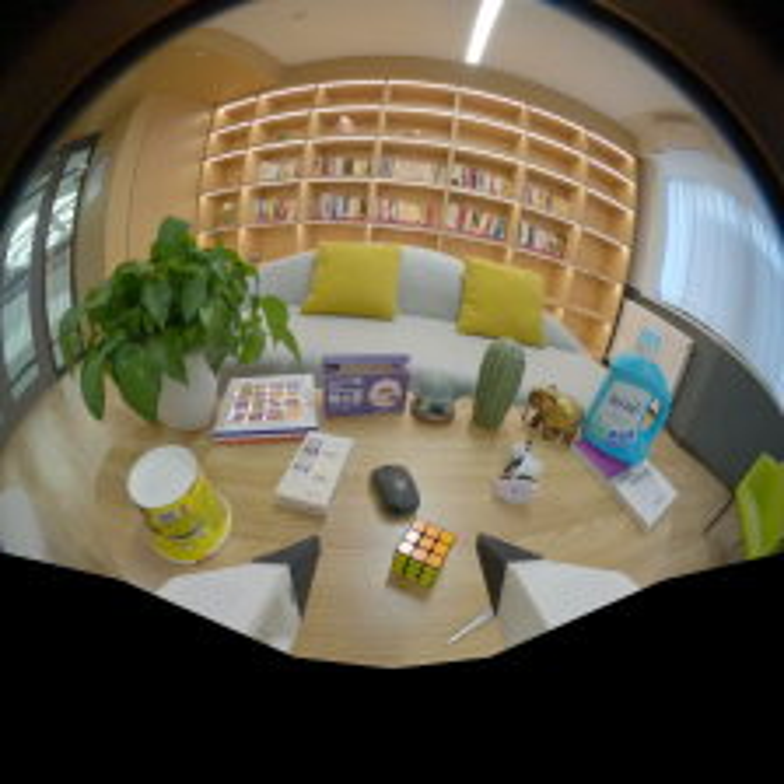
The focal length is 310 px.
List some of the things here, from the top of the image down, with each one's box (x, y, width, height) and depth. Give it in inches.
green potted plant: [60, 217, 241, 213]; 12.7 in
blue liquid bottle: [581, 326, 91, 140]; 17.4 in
green cactus ornament: [472, 340, 53, 90]; 21.1 in
purple box: [322, 354, 88, 62]; 22.0 in
book: [214, 374, 104, 70]; 21.8 in
gold elephant figurine: [522, 385, 62, 59]; 21.6 in
white box: [276, 434, 78, 80]; 15.8 in
white figurine: [497, 441, 45, 63]; 16.5 in
yellow paper bucket: [126, 444, 105, 120]; 10.7 in
black computer mouse: [371, 466, 49, 48]; 16.0 in
rubik's cube: [392, 522, 63, 66]; 11.7 in

